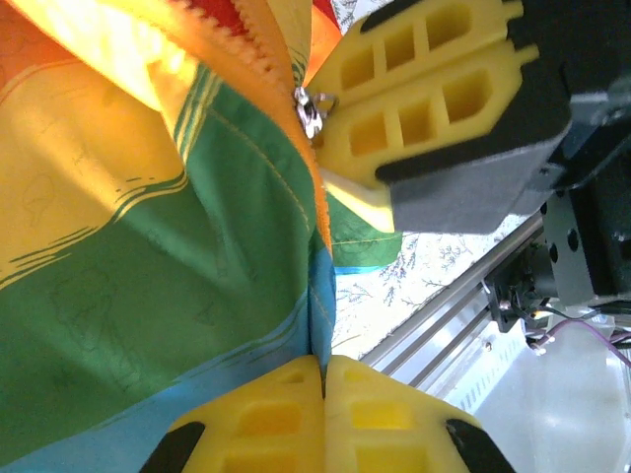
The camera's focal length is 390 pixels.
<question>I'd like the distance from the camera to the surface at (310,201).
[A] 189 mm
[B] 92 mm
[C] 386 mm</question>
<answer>B</answer>
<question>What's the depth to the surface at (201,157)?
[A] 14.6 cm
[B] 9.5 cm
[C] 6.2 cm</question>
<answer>B</answer>
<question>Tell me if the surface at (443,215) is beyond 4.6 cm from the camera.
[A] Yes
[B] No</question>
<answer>A</answer>
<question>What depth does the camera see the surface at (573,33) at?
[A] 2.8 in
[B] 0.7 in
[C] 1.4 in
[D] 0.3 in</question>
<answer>A</answer>
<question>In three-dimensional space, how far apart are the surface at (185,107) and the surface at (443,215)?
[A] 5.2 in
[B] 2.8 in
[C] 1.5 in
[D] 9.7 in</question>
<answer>B</answer>
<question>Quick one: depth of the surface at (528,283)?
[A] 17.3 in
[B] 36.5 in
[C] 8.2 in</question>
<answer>A</answer>
